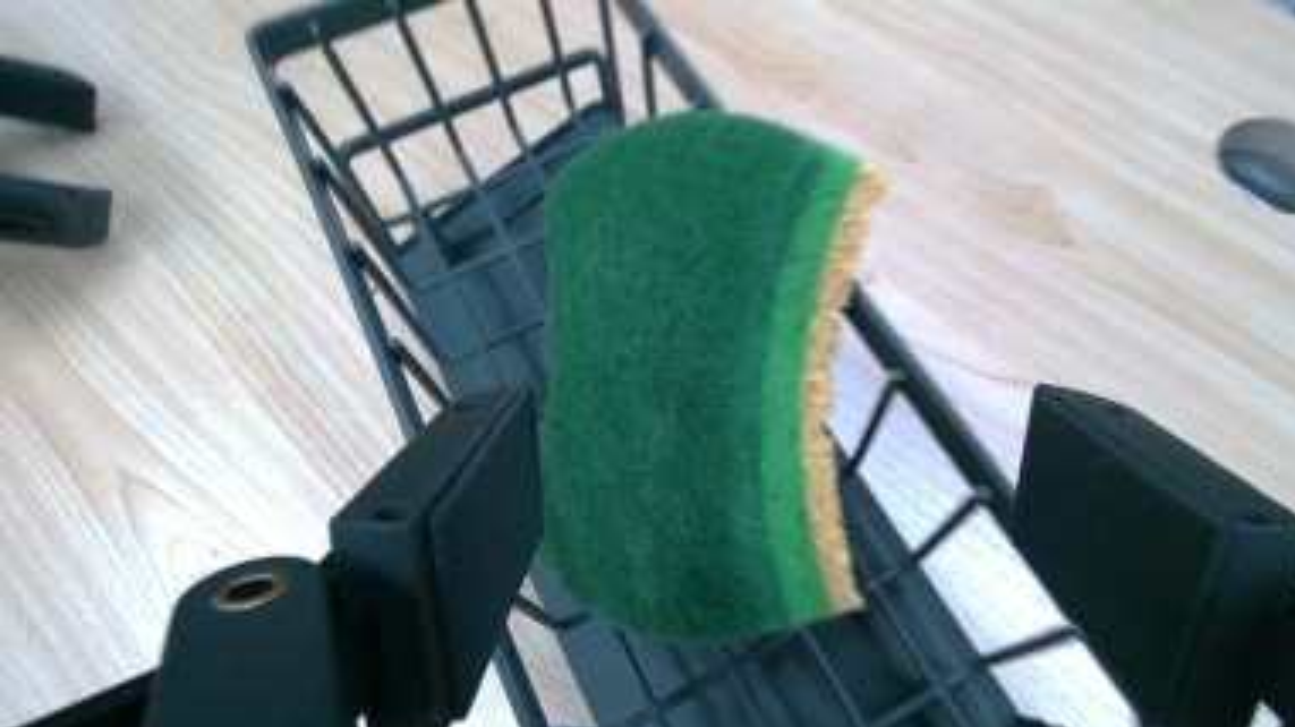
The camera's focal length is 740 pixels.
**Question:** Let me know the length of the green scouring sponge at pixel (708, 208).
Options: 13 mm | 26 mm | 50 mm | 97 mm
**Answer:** 97 mm

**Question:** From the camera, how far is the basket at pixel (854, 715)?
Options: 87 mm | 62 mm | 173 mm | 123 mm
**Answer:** 173 mm

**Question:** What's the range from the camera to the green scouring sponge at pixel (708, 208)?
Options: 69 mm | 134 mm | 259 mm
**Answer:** 134 mm

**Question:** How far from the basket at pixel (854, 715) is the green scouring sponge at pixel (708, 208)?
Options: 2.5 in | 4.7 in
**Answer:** 4.7 in

